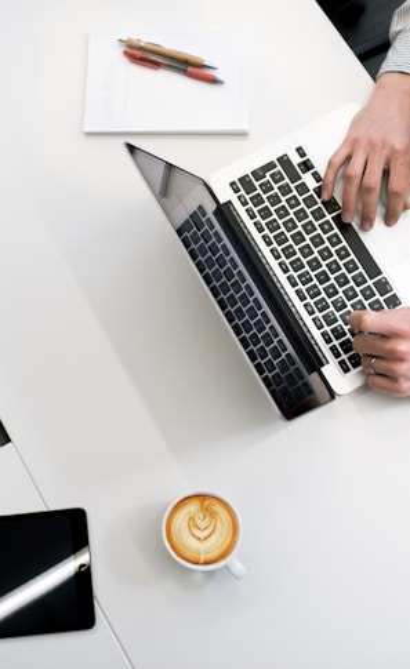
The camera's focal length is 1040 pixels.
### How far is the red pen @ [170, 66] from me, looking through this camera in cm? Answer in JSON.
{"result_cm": 134}

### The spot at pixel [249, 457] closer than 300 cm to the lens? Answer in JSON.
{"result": true}

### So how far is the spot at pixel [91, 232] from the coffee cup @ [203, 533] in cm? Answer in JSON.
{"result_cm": 40}

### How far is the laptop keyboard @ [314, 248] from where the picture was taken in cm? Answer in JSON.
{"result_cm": 125}

